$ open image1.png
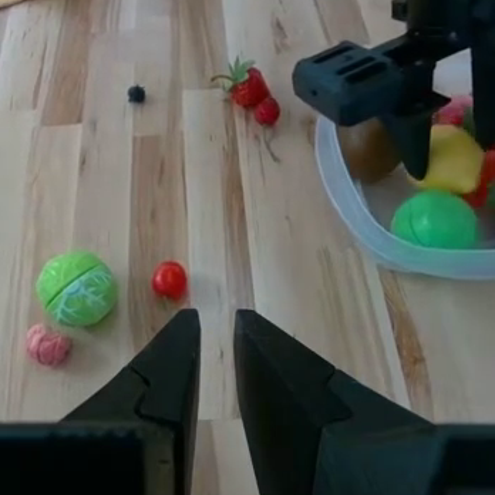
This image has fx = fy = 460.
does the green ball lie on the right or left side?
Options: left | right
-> left
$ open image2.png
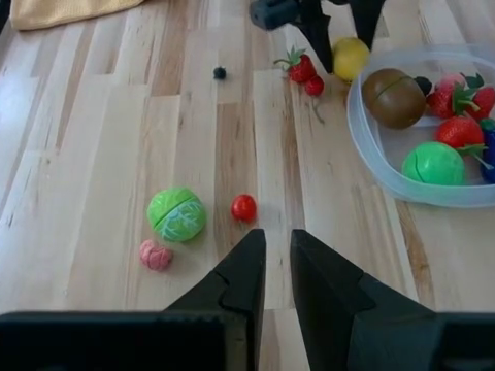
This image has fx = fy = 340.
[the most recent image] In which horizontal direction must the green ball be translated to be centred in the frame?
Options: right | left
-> left
